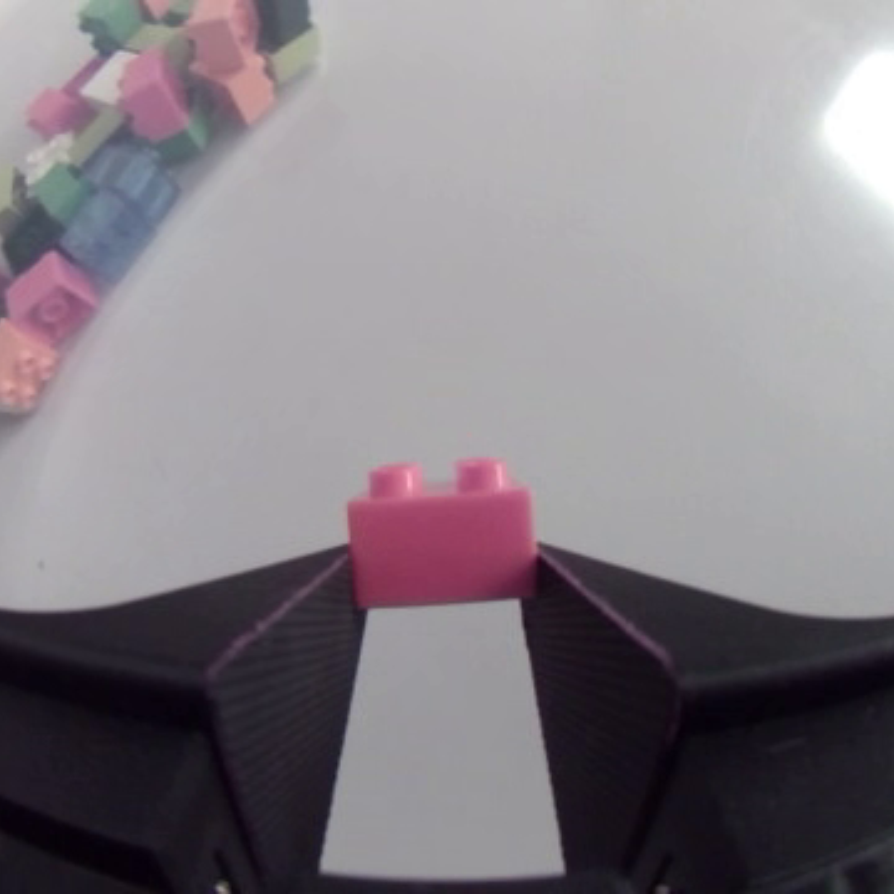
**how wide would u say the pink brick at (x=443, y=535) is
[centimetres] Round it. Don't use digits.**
Two centimetres

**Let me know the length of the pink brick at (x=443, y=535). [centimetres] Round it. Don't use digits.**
Three centimetres

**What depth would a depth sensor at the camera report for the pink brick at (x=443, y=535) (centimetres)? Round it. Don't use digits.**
Ten centimetres

